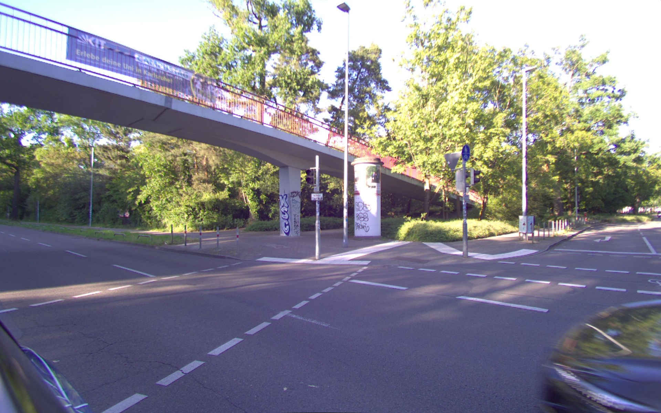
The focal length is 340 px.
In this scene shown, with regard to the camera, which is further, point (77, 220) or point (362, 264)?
point (77, 220)

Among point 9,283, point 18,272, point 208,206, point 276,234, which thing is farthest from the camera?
point 208,206

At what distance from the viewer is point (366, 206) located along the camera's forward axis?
17.0 metres

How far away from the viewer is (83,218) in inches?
1592

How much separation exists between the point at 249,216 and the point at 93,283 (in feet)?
71.7

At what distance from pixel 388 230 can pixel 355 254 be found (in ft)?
20.5

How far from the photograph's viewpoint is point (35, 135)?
58.0m

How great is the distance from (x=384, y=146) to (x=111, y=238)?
17611mm

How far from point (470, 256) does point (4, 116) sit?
2964 inches

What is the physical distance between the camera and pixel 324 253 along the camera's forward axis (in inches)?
514

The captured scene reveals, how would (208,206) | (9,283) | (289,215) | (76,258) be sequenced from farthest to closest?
1. (208,206)
2. (289,215)
3. (76,258)
4. (9,283)

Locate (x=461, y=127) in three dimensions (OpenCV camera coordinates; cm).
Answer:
(673, -375, 1700)

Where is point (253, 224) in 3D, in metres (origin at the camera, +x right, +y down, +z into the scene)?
(-5.80, 1.54, 27.60)

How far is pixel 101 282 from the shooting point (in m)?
7.67

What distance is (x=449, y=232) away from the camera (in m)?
17.2

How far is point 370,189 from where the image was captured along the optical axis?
17.1 m

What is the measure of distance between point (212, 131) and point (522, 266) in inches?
500

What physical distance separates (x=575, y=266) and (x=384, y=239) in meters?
8.54

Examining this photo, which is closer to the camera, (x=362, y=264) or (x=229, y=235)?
(x=362, y=264)

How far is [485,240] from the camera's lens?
17.7m

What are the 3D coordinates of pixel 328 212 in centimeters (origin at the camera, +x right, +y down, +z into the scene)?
(34, 72, 3523)

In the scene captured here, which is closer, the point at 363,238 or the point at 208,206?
the point at 363,238

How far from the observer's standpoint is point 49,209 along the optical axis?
5600 centimetres
